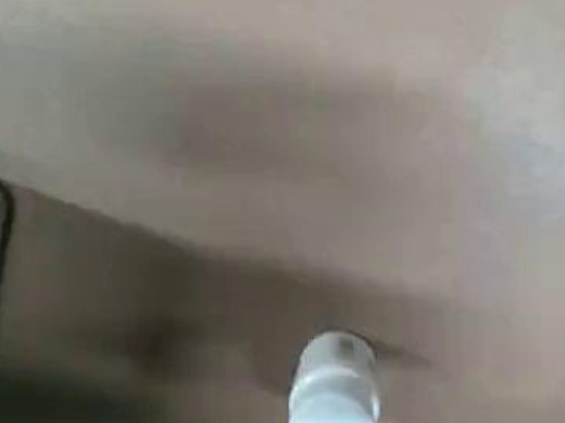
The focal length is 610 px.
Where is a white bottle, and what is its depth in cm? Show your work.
Pixel: (335, 393)
Endpoints: (289, 401), (379, 401)
Size in pixels = 379 − 289 = 90 px
Physical size ≈ 3.1 cm
Distance from the camera = focal length × physical size ÷ size in pixels = 610 × 3.1 ÷ 90 = 21.0 cm
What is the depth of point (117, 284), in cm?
25.5
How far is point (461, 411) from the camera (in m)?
0.263
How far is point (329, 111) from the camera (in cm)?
23.5
